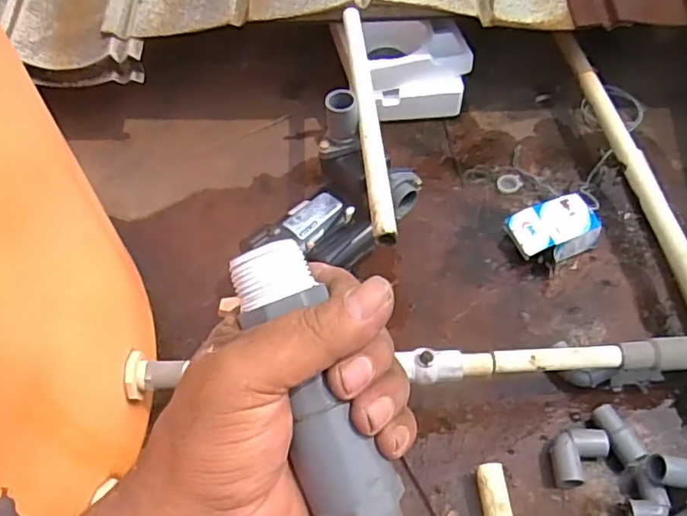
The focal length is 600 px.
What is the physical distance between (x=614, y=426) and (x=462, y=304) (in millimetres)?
254

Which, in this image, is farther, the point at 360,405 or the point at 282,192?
the point at 282,192

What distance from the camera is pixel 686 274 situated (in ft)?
2.652

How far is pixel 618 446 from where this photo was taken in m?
0.719

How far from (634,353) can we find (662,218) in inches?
9.14

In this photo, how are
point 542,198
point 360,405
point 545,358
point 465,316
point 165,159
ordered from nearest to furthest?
point 360,405
point 545,358
point 465,316
point 542,198
point 165,159

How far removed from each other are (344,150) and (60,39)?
0.580 meters

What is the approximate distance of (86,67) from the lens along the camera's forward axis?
3.295ft

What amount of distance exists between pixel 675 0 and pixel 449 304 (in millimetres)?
627

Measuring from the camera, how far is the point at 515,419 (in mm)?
766

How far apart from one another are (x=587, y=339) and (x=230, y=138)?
2.263 feet

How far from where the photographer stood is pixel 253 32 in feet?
3.695

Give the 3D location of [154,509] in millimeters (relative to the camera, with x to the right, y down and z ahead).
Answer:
(-70, 93, 221)

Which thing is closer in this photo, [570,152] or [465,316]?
[465,316]

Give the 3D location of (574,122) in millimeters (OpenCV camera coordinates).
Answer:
(414, -243, 1085)

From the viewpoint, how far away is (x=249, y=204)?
3.348 feet

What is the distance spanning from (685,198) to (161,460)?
38.93 inches

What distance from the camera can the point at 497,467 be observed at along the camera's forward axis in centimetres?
71.5

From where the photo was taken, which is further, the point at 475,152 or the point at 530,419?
the point at 475,152

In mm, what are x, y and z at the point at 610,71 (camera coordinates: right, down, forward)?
(575, -402, 1308)

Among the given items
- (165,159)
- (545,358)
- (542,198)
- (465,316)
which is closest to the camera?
(545,358)

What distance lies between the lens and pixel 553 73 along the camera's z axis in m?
1.158

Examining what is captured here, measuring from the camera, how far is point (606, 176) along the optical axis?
3.294 feet
